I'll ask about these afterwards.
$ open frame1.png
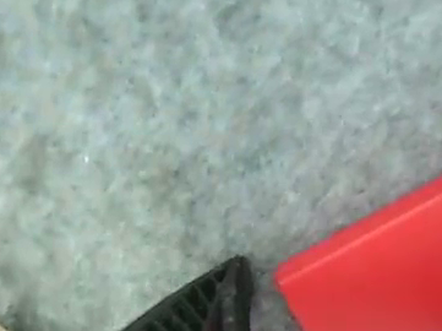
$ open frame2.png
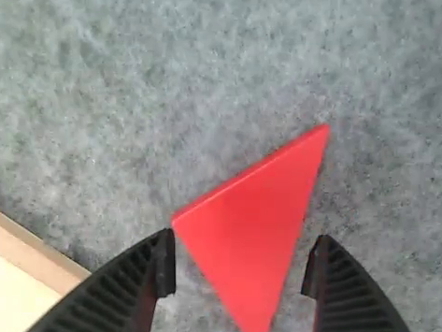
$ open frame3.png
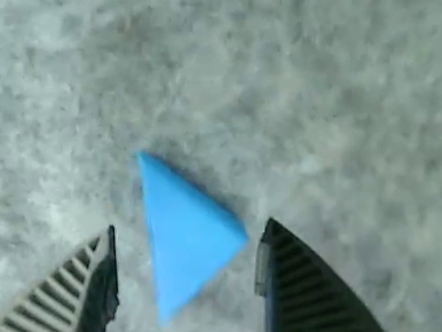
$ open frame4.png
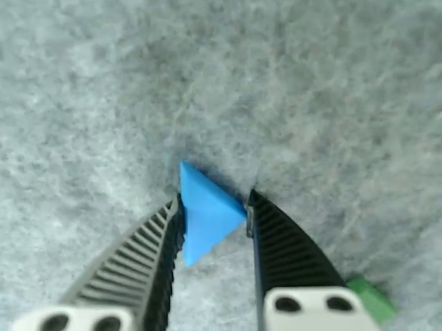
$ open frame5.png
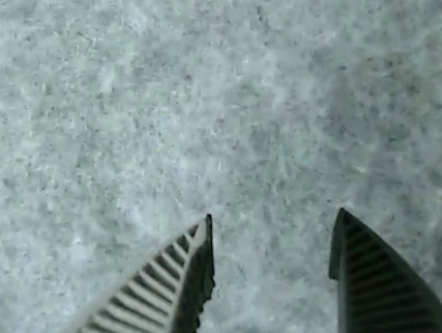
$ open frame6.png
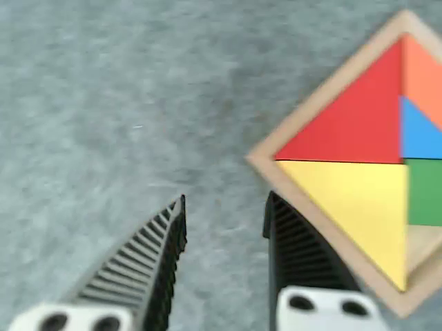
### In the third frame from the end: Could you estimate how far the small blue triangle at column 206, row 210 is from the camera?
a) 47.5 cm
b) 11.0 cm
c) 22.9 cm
b

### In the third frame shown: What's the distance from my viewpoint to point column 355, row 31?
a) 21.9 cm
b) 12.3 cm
b

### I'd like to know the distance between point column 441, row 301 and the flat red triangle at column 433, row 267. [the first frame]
0.8 cm

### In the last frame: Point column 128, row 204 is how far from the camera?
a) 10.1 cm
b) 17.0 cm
b

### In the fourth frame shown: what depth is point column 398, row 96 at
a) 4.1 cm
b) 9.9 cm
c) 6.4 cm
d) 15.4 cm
b

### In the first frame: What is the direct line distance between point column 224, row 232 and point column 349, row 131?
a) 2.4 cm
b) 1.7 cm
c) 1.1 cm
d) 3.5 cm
d

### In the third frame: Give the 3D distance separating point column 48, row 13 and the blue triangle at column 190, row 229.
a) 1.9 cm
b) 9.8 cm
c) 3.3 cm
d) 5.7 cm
d

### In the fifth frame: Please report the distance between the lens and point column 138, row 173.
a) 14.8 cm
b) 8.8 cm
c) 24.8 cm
a

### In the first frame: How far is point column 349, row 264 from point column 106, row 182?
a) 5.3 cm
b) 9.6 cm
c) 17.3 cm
a

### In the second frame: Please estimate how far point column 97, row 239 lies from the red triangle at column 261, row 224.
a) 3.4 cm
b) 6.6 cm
b

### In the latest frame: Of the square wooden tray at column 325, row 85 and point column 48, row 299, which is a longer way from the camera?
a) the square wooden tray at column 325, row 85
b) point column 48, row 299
b

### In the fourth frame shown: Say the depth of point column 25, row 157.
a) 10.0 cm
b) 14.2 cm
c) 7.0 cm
a

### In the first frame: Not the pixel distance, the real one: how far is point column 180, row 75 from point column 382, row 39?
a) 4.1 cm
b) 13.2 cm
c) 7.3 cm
a

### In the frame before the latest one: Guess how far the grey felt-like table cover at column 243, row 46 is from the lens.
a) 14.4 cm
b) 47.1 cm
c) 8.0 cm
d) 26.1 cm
a

